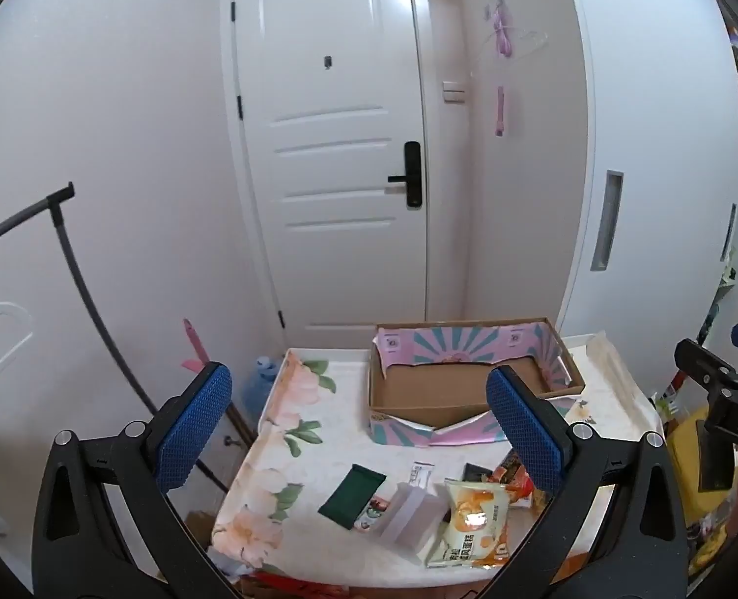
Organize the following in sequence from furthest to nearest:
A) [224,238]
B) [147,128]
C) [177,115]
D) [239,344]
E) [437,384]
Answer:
[239,344] → [224,238] → [177,115] → [147,128] → [437,384]

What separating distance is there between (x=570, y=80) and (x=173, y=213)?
1.072 m

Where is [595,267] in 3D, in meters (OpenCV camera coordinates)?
(0.442, -0.054, 0.466)

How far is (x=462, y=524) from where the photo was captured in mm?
260

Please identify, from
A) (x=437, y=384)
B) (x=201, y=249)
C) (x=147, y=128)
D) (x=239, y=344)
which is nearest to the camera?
(x=437, y=384)

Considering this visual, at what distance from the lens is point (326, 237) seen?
4.260 feet

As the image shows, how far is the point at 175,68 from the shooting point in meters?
0.614

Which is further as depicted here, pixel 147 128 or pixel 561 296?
pixel 147 128

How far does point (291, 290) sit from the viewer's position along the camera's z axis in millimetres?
1453

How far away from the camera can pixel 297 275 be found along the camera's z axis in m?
1.406

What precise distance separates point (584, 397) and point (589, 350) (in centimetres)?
12.4

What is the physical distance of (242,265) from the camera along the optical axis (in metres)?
1.254

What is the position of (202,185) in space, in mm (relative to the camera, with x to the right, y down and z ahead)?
(-600, -401, 913)

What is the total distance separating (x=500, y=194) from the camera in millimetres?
815

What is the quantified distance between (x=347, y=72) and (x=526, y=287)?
3.245ft

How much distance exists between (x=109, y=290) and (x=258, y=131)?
2.850 ft

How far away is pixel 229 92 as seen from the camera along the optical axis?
93.7 centimetres

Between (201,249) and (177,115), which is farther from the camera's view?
(201,249)

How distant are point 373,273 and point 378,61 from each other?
92.2 centimetres

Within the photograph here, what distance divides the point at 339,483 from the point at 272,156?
1.186m

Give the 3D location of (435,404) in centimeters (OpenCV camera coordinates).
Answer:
(11.1, 17.6, 47.4)

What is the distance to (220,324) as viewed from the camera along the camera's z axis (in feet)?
3.545

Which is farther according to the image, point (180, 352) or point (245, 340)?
point (245, 340)
